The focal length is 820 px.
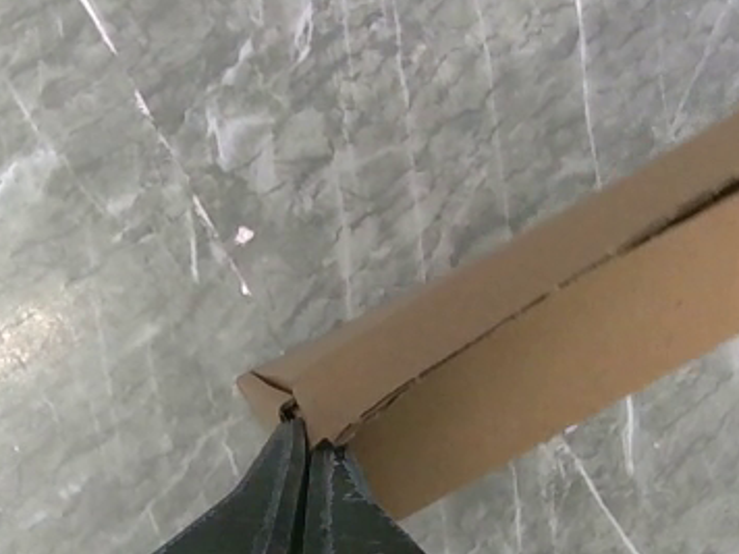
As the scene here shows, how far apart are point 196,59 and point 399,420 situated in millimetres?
178

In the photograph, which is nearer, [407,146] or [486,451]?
[486,451]

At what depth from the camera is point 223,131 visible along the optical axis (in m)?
0.289

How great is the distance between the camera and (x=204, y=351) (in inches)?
11.04

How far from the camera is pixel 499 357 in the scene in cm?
16.9

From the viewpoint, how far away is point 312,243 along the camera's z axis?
0.293 meters

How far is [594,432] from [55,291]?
0.205 meters

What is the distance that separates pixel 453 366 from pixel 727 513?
0.218 metres

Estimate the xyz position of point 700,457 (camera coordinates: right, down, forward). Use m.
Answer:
(0.133, 0.073, 0.323)

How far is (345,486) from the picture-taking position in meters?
0.108

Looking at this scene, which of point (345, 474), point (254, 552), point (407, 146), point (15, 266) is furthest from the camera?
point (407, 146)

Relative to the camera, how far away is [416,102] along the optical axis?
0.308 meters

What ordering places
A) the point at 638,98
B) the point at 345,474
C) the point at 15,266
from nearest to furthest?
the point at 345,474
the point at 15,266
the point at 638,98

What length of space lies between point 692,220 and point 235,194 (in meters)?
0.161

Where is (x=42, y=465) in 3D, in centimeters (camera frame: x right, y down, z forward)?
(-10.9, 6.3, 26.4)

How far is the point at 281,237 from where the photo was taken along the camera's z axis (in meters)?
0.291

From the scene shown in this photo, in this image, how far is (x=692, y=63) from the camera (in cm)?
33.8

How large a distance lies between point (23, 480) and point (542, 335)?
0.185 m

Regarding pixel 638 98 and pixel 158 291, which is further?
pixel 638 98

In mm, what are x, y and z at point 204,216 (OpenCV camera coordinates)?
(-58, -21, 285)

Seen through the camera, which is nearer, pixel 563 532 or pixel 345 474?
pixel 345 474

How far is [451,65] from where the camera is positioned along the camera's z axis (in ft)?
1.025

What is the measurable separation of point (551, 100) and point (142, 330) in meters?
0.177
